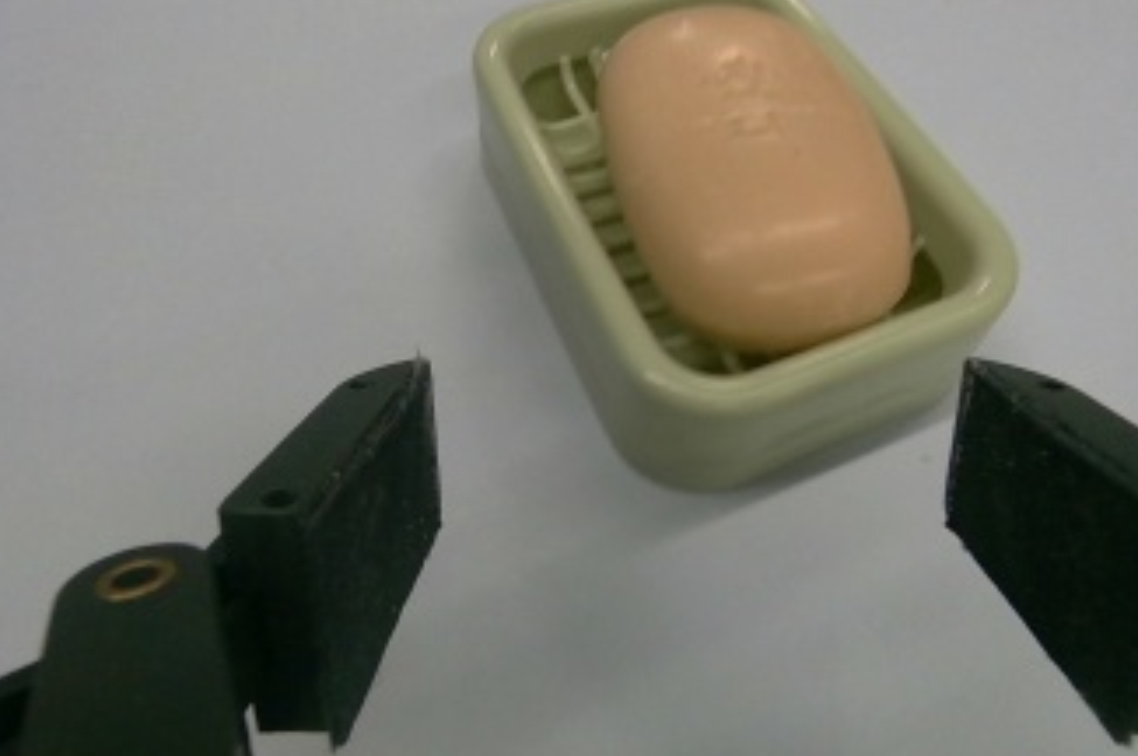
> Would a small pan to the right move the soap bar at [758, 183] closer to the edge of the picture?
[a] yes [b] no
b
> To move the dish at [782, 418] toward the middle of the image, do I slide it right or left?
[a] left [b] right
a
